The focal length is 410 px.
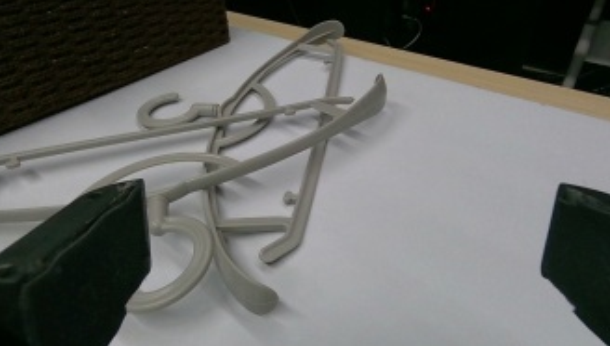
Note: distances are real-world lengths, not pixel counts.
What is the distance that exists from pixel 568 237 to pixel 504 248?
191 millimetres

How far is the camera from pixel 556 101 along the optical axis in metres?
0.424

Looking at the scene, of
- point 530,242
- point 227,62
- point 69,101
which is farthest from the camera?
point 227,62

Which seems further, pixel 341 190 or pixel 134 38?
pixel 134 38

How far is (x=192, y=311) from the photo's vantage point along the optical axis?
0.757 feet

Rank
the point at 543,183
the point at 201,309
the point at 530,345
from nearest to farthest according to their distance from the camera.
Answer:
the point at 530,345
the point at 201,309
the point at 543,183

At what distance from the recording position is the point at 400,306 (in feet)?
0.741

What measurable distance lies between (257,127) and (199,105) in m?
0.069

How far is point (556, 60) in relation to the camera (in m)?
1.489

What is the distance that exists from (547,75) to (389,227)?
5.232ft

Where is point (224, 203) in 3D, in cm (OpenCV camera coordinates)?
(-6.0, 2.3, 30.0)

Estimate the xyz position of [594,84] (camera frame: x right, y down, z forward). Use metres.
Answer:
(1.115, -0.341, 1.540)

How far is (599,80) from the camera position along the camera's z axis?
1526 mm

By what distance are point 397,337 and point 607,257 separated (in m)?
0.158

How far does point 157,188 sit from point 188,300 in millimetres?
110

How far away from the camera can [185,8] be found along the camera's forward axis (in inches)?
18.83

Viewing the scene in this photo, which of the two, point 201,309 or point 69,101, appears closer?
point 201,309

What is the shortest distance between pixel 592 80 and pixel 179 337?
181.5cm

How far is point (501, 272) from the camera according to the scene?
0.785ft

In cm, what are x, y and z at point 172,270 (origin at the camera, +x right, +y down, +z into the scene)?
(-8.3, 6.1, 25.3)

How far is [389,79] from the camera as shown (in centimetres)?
44.0

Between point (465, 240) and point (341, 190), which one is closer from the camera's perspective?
point (465, 240)

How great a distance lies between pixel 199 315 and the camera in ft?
0.752
